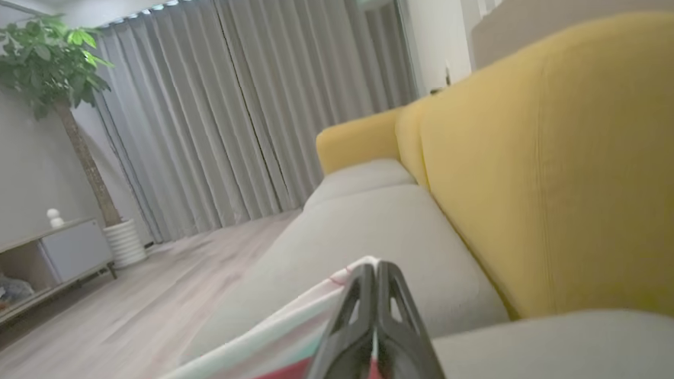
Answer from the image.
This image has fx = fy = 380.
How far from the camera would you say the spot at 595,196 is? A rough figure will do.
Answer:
45 centimetres
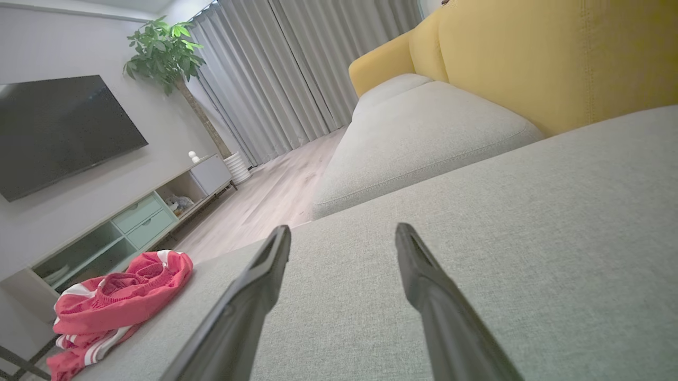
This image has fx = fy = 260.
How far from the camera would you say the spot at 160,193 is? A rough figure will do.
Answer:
256 centimetres
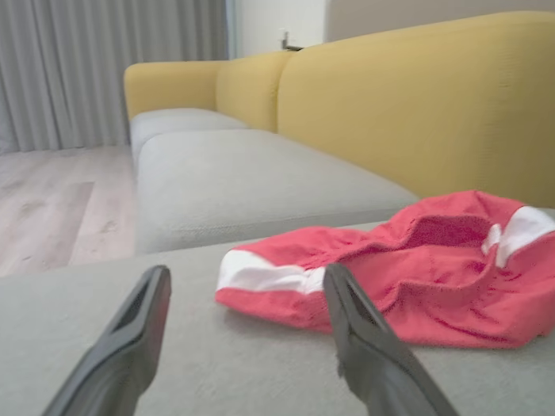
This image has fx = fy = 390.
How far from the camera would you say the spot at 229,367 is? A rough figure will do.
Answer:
25 centimetres
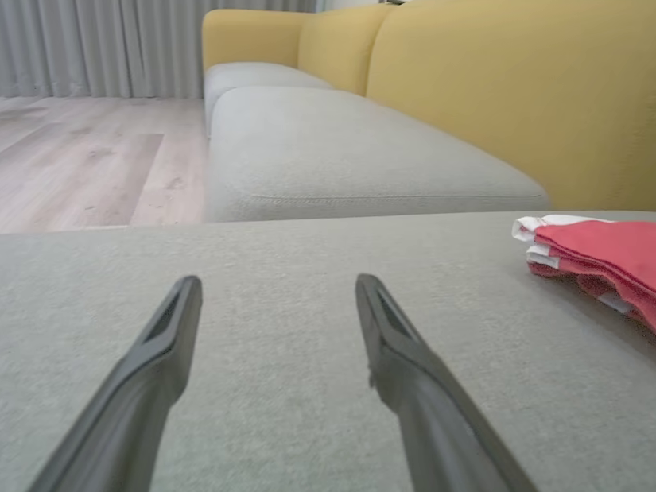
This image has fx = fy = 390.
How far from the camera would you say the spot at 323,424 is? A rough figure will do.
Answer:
17 centimetres
